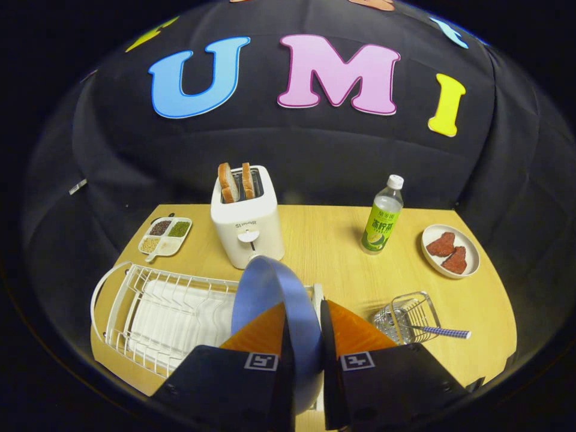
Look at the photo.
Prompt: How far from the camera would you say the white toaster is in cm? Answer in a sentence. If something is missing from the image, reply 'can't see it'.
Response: It's about 32.0 centimeters away.

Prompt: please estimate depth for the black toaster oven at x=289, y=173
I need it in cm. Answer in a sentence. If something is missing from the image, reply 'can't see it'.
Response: can't see it

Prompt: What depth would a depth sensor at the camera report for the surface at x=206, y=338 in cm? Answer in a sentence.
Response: It's 26.2 centimeters away.

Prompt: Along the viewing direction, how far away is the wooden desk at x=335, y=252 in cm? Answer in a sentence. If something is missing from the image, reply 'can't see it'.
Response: I'd say 43.8 centimeters.

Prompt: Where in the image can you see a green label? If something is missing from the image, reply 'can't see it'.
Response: x=382, y=219

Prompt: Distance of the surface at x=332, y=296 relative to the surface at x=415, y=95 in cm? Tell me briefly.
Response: About 67.2 centimeters, straight-line.

